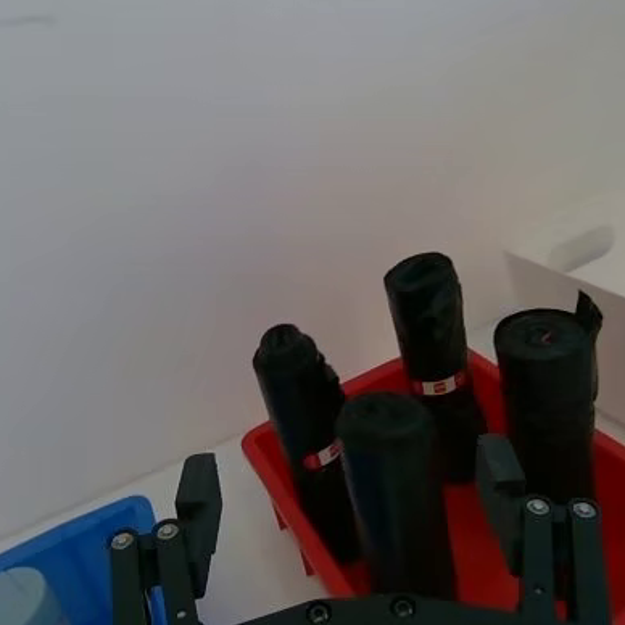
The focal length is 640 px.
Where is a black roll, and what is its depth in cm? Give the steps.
Pixel: (385, 430)
Edges: (353, 503), (441, 491)
Size in the image = √((441 − 353)² + (503 − 491)²) = 89 px
Physical size ≈ 3.7 cm
Depth = focal length × physical size ÷ size in the image = 640 × 3.7 ÷ 89 = 26.6 cm
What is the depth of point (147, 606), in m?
0.145
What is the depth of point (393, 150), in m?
0.524
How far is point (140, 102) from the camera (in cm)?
43.3
